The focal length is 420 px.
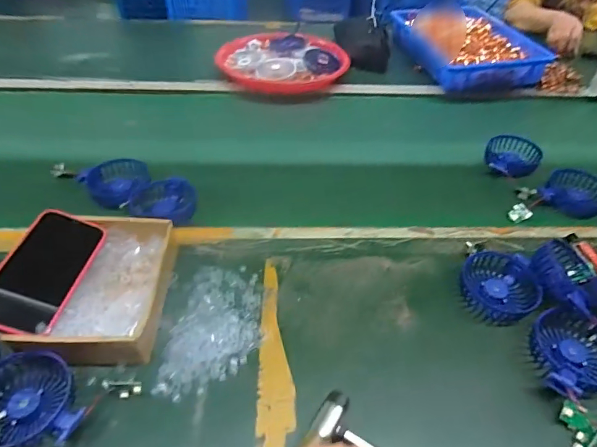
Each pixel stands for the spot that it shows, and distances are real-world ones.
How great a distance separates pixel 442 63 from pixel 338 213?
1.366 ft

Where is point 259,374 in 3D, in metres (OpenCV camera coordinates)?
(-0.041, 0.160, 0.443)

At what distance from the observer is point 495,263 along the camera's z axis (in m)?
0.531

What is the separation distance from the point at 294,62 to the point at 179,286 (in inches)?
23.14

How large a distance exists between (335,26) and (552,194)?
707mm

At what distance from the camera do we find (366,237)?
0.581m

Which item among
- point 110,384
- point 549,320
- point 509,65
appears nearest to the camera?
point 110,384

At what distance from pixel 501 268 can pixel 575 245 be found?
0.129m

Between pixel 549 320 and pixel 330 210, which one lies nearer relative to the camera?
pixel 549 320

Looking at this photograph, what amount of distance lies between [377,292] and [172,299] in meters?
0.250

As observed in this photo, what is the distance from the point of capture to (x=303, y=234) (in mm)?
578

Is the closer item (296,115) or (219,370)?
(219,370)

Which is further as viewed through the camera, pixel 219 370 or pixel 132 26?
pixel 132 26

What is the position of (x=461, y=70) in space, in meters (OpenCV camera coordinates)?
(0.334, -0.313, 0.853)

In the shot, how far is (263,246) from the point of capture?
56.1 centimetres

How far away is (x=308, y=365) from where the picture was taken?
0.461 meters

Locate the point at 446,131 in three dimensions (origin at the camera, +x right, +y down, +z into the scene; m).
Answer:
(0.334, -0.207, 0.942)

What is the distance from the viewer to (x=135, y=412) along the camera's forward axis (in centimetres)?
41.3

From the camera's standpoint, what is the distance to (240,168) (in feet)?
3.088

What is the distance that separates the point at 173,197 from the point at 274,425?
35.9 cm

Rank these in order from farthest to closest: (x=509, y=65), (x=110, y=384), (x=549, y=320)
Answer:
(x=509, y=65), (x=549, y=320), (x=110, y=384)

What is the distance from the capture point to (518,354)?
1.547 ft

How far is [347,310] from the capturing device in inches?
19.73
